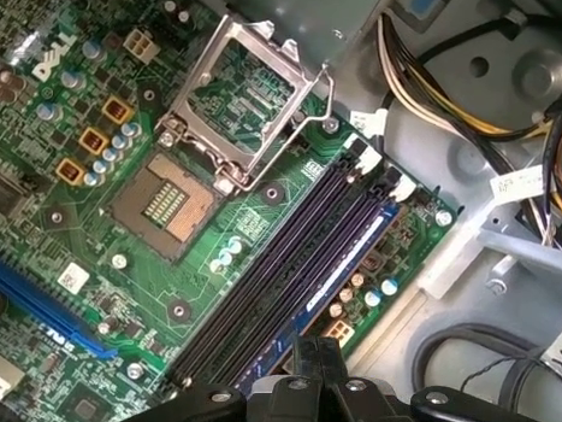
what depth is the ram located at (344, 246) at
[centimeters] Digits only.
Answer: 22.9
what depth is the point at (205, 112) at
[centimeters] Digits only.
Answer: 22.7
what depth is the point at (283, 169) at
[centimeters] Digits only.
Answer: 23.1
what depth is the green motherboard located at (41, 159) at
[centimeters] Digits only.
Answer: 22.8
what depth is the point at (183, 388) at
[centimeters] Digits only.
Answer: 22.9
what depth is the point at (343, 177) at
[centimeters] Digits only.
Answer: 22.5
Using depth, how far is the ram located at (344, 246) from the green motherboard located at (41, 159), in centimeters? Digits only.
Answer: 15.2
